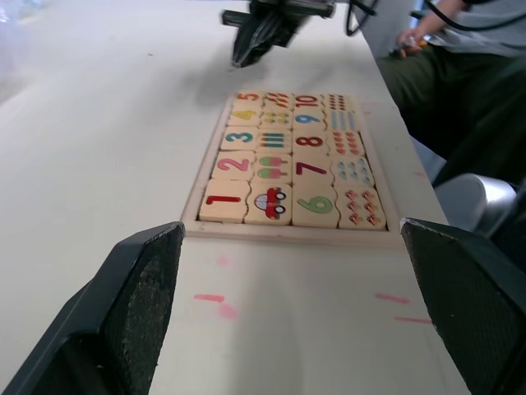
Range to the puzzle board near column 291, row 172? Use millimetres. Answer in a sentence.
In this image, the depth of the puzzle board near column 291, row 172 is roughly 231 millimetres.
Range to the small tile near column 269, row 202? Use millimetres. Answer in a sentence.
In this image, the depth of the small tile near column 269, row 202 is roughly 208 millimetres.
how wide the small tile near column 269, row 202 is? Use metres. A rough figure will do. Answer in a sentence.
The small tile near column 269, row 202 is roughly 0.03 metres across.
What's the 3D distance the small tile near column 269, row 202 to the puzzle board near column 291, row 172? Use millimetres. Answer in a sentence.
distance from the small tile near column 269, row 202 to the puzzle board near column 291, row 172 is roughly 35 millimetres
